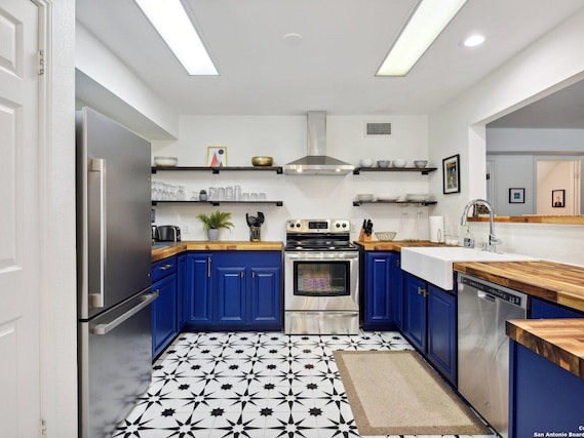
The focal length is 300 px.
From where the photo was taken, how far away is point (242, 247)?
309cm

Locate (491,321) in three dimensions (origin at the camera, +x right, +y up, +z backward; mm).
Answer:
(1088, -561, -1621)

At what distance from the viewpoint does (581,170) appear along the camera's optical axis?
4.37 m

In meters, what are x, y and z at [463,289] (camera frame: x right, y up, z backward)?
(1.08, -0.45, -1.88)

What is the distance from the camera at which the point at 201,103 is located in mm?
3320

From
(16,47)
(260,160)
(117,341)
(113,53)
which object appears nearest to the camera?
(16,47)

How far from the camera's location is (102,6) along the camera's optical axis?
1.75 meters

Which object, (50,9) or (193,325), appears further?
(193,325)

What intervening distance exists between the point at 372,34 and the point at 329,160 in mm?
1540

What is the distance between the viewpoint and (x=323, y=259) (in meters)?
3.08

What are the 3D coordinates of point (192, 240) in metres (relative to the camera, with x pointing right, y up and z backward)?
(-1.23, -0.27, -3.68)

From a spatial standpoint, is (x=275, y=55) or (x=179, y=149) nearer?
(x=275, y=55)

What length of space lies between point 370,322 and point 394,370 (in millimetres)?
809

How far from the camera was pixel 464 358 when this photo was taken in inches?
73.7

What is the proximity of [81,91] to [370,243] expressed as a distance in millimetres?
2917

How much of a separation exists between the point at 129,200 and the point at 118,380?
1.02 m

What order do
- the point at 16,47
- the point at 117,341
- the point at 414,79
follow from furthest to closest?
the point at 414,79 > the point at 117,341 > the point at 16,47

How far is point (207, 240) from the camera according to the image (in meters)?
3.68

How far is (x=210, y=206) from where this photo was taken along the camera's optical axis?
3.73 m

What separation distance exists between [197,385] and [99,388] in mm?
800

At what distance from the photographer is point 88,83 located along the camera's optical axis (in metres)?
2.11

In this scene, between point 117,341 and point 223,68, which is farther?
point 223,68

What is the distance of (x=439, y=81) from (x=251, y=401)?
3060 millimetres
